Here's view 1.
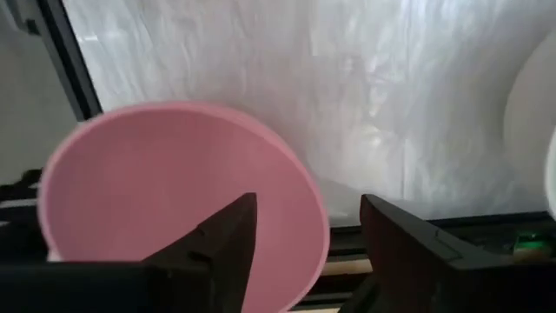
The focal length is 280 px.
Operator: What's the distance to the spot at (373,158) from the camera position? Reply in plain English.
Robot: Looking through the camera, the spot at (373,158) is about 21.3 centimetres away.
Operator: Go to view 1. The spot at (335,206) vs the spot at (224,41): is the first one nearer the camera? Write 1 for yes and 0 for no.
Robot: 0
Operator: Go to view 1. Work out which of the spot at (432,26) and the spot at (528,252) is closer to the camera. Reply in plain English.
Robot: The spot at (432,26) and the spot at (528,252) differ in depth, and the closer of them is the spot at (432,26).
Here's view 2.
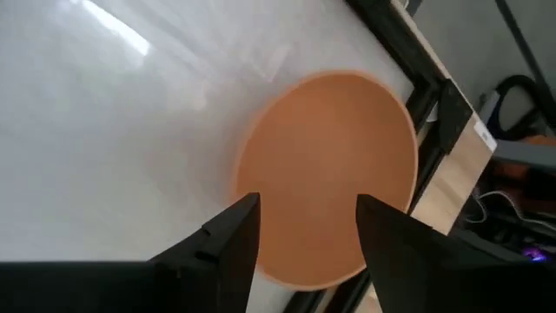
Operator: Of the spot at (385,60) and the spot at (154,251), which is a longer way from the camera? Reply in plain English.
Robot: Seen from the camera, of the spot at (385,60) and the spot at (154,251) the further one is the spot at (385,60).
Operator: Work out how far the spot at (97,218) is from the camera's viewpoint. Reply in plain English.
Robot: The camera is separated from the spot at (97,218) by 20.6 centimetres.
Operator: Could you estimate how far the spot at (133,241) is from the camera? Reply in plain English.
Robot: The photo places the spot at (133,241) at a depth of 21.9 centimetres.
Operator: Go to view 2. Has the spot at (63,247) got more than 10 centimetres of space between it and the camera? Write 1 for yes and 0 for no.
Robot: 1
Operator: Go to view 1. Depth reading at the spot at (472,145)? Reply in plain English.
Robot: The z-distance from the camera to the spot at (472,145) is 20.7 centimetres.
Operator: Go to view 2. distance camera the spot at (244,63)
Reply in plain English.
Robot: The distance from the camera to the spot at (244,63) comes out to 24.2 centimetres.
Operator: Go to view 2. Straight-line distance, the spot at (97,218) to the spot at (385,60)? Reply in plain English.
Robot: The straight-line distance between the spot at (97,218) and the spot at (385,60) is 31.5 centimetres.
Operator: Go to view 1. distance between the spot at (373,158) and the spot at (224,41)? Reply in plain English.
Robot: A straight line from the spot at (373,158) to the spot at (224,41) would be 13.7 centimetres long.
